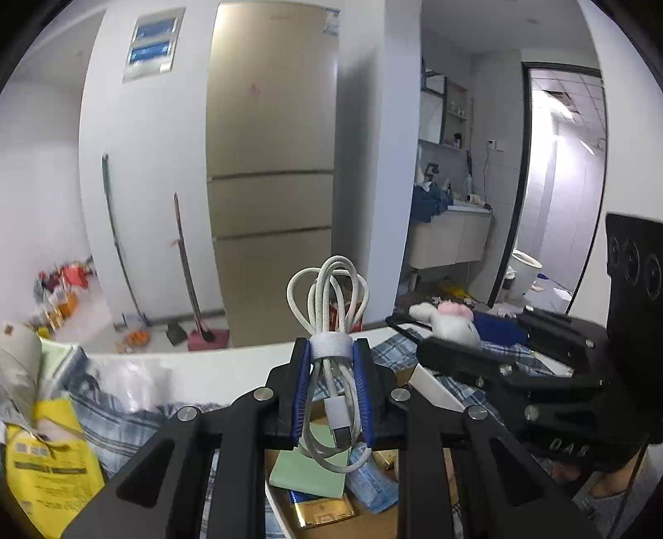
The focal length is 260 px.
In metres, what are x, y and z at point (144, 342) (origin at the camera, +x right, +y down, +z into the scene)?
(-1.218, 0.410, 1.296)

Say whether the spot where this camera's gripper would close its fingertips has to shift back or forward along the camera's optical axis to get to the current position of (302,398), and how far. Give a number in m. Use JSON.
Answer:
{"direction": "back", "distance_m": 0.049}

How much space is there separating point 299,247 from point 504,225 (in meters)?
1.625

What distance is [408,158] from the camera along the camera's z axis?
46.12 inches

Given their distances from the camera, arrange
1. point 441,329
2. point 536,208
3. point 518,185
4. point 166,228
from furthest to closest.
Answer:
1. point 536,208
2. point 518,185
3. point 166,228
4. point 441,329

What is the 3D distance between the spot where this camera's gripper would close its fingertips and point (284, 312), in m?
1.128

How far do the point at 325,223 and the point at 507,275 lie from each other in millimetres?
1828

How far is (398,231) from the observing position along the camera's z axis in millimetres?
1349

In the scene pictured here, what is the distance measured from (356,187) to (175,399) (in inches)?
51.71

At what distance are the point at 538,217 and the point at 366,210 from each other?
2730 millimetres

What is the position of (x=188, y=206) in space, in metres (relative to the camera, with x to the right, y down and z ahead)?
(-0.833, -0.426, 1.269)

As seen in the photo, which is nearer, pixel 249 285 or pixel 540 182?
pixel 249 285

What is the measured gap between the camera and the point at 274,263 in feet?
3.593

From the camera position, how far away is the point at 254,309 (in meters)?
1.160

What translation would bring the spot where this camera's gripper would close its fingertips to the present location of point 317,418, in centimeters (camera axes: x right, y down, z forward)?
(-1.7, 13.7, 15.1)

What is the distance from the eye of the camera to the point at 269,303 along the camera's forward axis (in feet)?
3.857

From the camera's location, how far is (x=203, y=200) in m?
1.291

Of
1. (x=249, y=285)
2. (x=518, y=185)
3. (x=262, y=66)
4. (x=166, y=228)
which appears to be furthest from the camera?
(x=518, y=185)

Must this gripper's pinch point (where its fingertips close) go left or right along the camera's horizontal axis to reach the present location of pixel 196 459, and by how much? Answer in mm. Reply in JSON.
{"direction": "left", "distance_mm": 38}

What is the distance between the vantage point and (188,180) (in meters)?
1.205

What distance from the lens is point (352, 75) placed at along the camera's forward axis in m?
1.144

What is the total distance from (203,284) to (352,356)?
1.635m

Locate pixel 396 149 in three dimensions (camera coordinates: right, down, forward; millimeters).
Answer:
(324, -652, 1129)

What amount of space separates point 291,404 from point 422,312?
10.3 centimetres

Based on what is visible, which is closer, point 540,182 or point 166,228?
point 166,228

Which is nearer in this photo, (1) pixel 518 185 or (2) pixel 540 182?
(1) pixel 518 185

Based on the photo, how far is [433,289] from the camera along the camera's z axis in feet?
7.049
